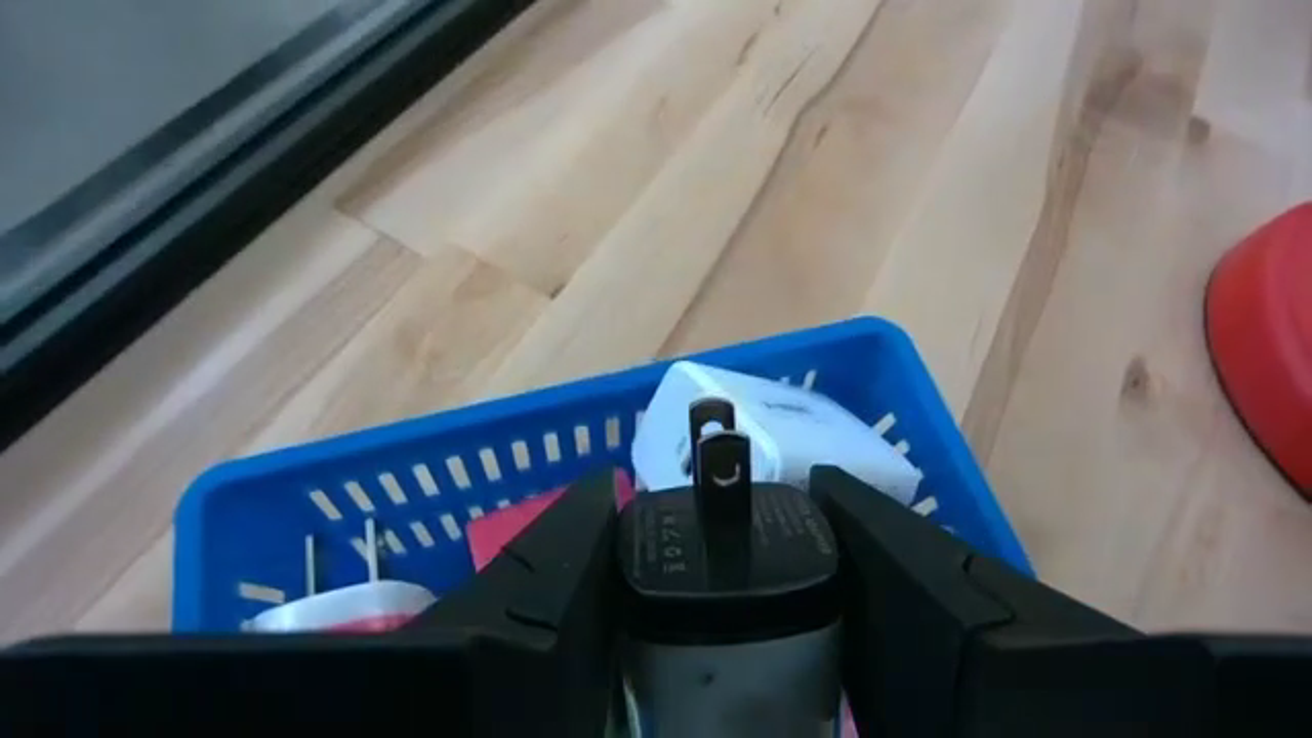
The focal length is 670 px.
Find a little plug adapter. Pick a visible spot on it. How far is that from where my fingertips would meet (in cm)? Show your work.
Where the fingertips would meet: pixel (723, 491), depth: about 11.0 cm
Little plug adapter: pixel (730, 538), depth: about 8.5 cm
Ahead = object depth - fingertip depth = 8.5 - 11.0 = -2.5 cm
Right of the fingertips: about -0.1 cm
Down from the fingertips: about 0.2 cm
Straight-line distance = sqrt(ahead^2 + right^2 + down^2) = sqrt((-2.5)^2 + (-0.1)^2 + 0.2^2) = 2.5 cm
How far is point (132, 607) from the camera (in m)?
0.16
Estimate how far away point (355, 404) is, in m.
0.19
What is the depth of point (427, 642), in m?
0.04
